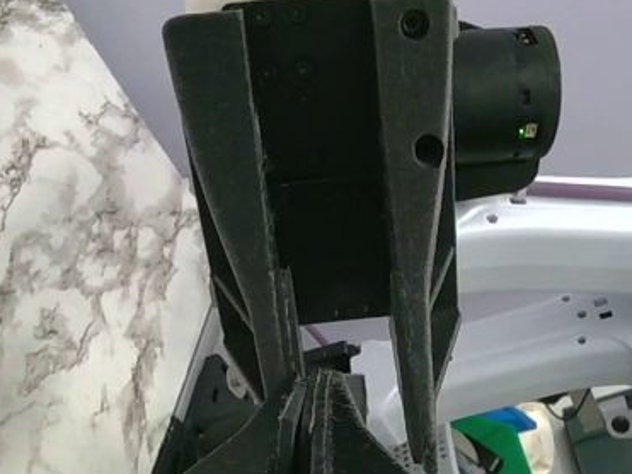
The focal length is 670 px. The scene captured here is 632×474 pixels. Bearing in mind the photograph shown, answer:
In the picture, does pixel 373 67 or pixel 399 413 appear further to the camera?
pixel 399 413

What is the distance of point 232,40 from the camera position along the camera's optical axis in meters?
0.180

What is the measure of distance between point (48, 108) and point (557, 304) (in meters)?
0.394

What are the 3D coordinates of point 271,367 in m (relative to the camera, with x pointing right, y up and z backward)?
(-0.011, -0.031, -0.159)

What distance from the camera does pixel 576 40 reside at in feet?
2.044

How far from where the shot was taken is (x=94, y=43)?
64.3 cm

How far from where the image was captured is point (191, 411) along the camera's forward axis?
1.712ft

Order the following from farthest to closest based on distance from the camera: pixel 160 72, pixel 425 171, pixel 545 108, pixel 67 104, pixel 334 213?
pixel 160 72
pixel 67 104
pixel 545 108
pixel 334 213
pixel 425 171

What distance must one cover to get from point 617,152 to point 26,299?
0.569 m

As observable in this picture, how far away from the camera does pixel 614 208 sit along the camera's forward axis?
0.346m

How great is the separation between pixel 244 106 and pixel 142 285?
1.264 feet

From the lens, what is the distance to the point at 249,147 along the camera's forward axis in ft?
0.586

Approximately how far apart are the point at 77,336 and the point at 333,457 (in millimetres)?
391

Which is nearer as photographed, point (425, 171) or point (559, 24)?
point (425, 171)

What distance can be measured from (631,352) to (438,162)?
0.278 m

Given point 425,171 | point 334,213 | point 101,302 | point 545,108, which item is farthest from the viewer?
point 101,302

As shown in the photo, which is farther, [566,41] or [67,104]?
[566,41]

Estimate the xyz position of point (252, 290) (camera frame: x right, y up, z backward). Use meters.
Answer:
(-0.016, -0.013, -0.166)

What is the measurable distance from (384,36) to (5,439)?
0.307 m

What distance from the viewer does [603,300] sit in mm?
403

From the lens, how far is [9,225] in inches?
16.92

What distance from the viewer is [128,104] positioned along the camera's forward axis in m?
0.636

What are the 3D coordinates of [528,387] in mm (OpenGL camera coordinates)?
(135, -95, -412)
